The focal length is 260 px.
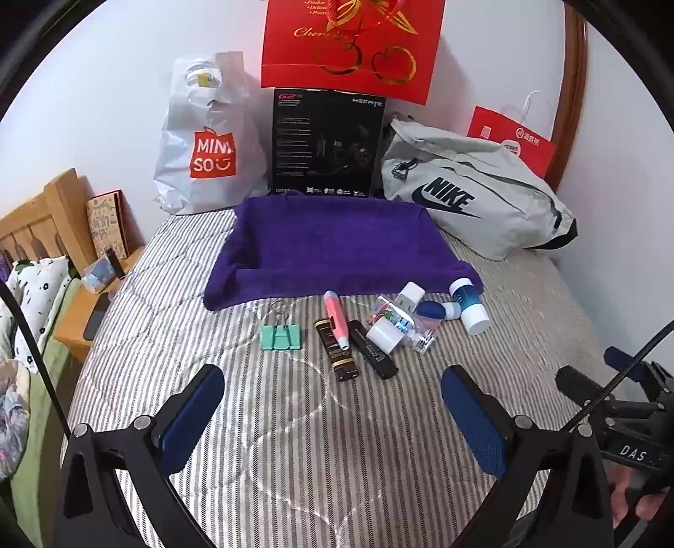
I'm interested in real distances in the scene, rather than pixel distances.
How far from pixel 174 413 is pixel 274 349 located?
20.5 centimetres

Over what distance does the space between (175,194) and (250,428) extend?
444 millimetres

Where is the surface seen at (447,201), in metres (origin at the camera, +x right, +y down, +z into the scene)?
(0.213, -0.170, 0.429)

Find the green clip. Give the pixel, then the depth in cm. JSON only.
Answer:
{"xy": [281, 336], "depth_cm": 27.0}

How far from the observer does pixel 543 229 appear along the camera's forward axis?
360 millimetres

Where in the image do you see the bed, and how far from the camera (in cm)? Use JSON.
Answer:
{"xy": [168, 358], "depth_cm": 24.6}

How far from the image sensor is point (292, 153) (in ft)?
1.478

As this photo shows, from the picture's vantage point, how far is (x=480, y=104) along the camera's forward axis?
1.416 ft

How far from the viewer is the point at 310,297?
329 millimetres

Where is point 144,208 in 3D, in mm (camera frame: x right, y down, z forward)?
(-553, -249, 581)

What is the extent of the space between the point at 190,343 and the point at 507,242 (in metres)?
0.529

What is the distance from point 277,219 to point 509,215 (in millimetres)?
415

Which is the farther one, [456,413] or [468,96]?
[468,96]

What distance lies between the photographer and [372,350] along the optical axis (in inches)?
10.65

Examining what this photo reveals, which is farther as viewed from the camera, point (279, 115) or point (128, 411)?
point (279, 115)

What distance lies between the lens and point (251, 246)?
1.218 feet

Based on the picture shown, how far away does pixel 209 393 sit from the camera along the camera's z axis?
8.9 cm

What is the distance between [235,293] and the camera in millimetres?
305

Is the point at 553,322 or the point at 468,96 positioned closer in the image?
the point at 553,322
